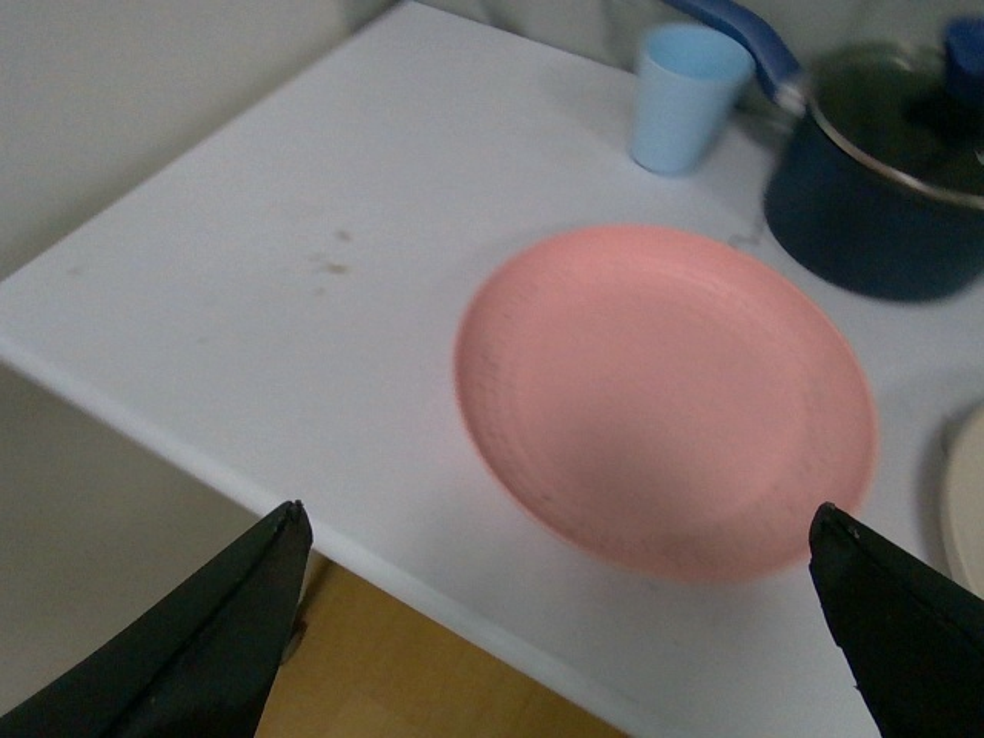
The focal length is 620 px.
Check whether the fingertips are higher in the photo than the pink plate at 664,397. No
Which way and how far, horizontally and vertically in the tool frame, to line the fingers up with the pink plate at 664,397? 94 millimetres to the right, 123 millimetres down
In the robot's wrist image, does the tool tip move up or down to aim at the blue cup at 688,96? Up
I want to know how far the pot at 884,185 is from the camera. 360 millimetres
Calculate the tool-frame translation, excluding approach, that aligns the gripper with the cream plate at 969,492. 253 millimetres to the right, 151 millimetres down
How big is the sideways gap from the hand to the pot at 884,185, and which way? 225 millimetres to the right
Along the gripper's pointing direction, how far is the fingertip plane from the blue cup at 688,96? 389 millimetres
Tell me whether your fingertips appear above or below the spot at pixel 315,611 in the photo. Above
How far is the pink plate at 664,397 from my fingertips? 279 millimetres
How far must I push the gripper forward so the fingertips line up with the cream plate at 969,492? 179 millimetres
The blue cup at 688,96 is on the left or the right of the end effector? Right
